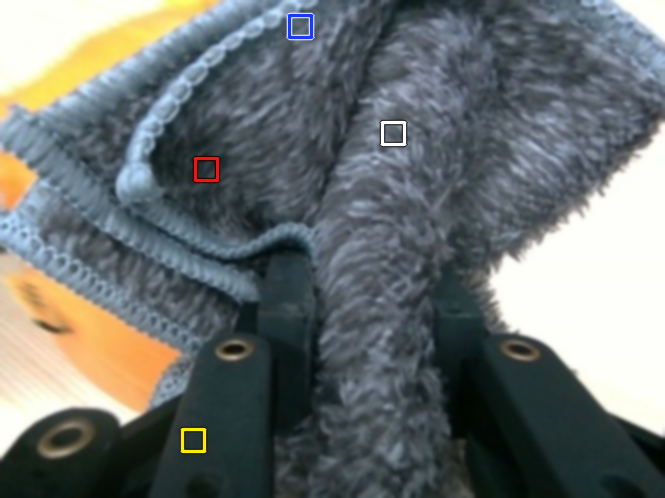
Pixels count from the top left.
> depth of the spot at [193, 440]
53 mm
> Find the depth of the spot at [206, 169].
85 mm
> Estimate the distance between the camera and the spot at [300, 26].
82 mm
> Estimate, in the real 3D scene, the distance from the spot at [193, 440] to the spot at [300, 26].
71 mm
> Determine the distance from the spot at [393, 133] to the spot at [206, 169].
36 mm
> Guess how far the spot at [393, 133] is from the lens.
87 mm
